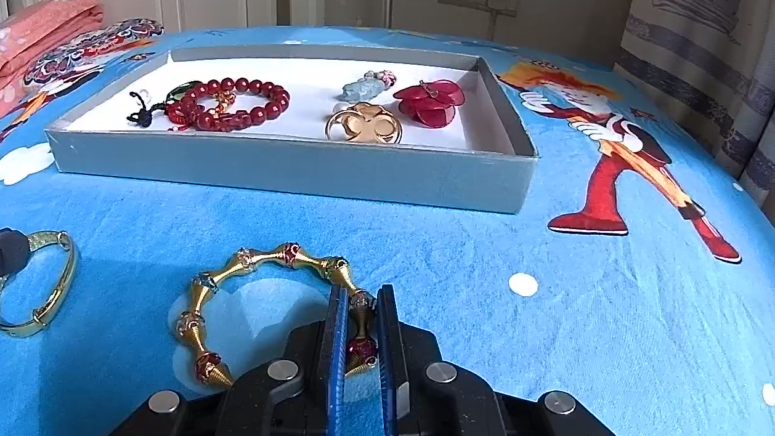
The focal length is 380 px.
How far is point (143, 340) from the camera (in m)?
0.12
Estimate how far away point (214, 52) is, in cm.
31.4
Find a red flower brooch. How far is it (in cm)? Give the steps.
Position in the image: (429, 103)
Endpoints: (424, 82), (441, 127)
Apparent size = sqrt((441 - 424)^2 + (127 - 82)^2) = 48 px
Physical size ≈ 3.2 cm
Depth = focal length * physical size / apparent size = 380 * 3.2 / 48 = 25.3 cm
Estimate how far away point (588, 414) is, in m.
0.06
